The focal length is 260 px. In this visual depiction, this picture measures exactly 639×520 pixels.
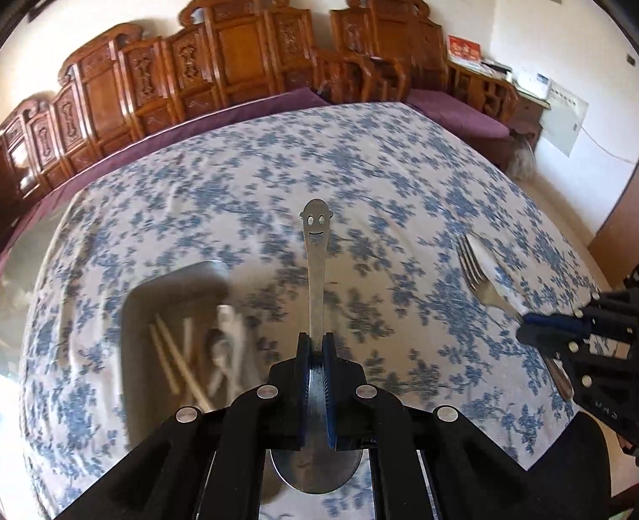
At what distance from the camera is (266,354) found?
0.23 meters

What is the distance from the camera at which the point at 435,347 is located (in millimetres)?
225

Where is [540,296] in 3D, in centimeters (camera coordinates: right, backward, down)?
(29.4, -25.1, 4.3)

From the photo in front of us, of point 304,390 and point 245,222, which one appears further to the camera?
point 245,222

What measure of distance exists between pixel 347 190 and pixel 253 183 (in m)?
0.15

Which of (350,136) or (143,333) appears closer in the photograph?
(143,333)

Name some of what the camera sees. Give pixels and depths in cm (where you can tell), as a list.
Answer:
- floral tablecloth (241, 199): 36.9 cm
- chopsticks (165, 360): 21.2 cm
- smiley-face spoon (315, 258)
- metal box (130, 326): 20.2 cm

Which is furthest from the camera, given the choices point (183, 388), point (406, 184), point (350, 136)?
point (350, 136)

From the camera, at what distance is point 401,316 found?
0.25 metres

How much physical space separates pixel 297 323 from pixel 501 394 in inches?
8.81

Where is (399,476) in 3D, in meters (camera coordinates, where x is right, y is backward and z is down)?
(0.019, -0.043, 0.050)

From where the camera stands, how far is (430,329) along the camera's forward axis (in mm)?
237

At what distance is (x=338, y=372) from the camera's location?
9.0 centimetres

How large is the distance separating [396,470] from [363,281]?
0.23m

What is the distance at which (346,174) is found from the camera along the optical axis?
40.0cm

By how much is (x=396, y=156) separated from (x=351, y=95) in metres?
0.56

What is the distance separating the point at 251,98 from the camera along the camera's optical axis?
1.05 metres

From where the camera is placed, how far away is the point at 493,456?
41mm
